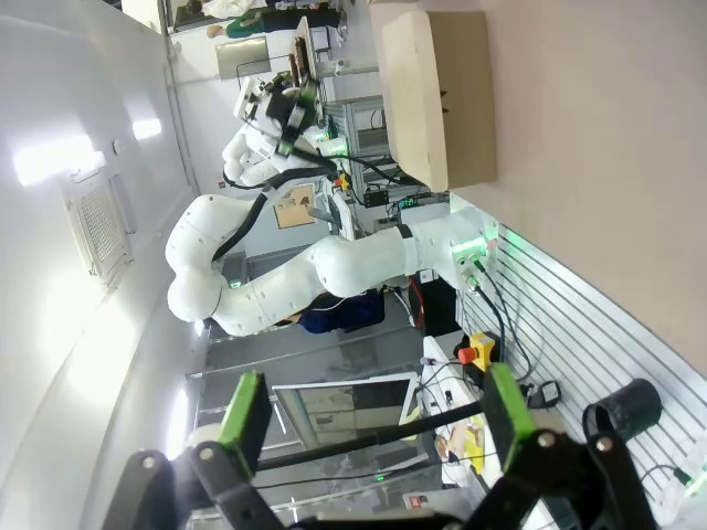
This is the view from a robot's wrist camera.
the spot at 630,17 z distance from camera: 0.2 metres.
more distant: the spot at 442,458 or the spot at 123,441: The spot at 123,441.
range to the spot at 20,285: 1.6 metres.
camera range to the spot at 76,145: 2.4 metres.
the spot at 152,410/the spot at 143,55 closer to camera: The spot at 152,410.
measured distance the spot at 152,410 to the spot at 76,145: 2.2 metres.
